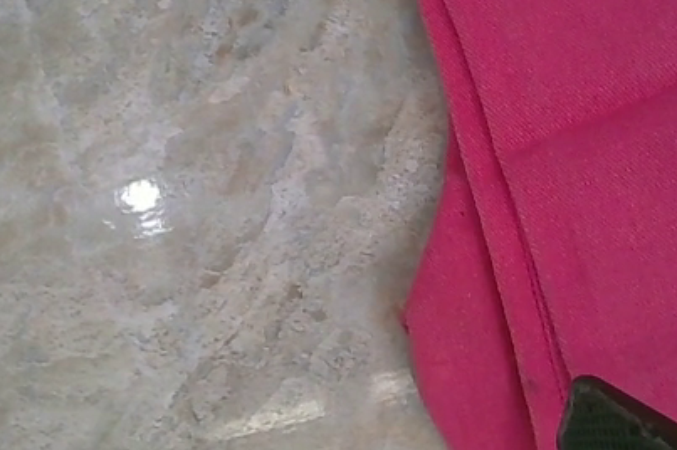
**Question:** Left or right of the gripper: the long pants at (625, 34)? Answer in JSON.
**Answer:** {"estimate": "right"}

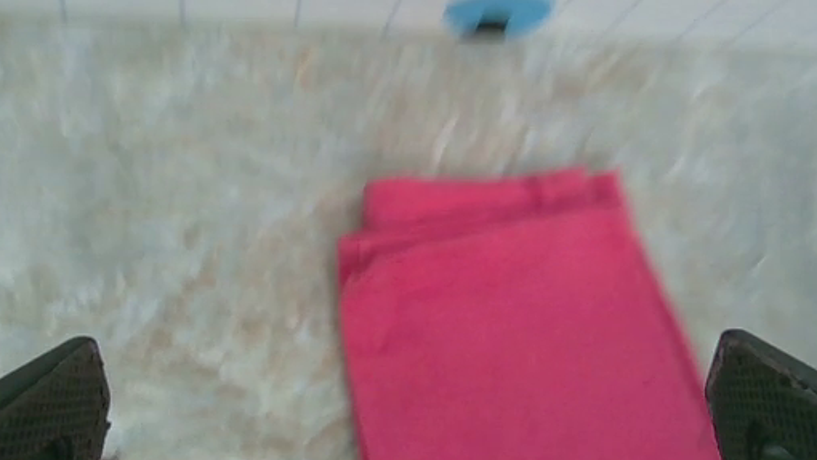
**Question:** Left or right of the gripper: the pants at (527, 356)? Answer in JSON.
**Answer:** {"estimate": "right"}

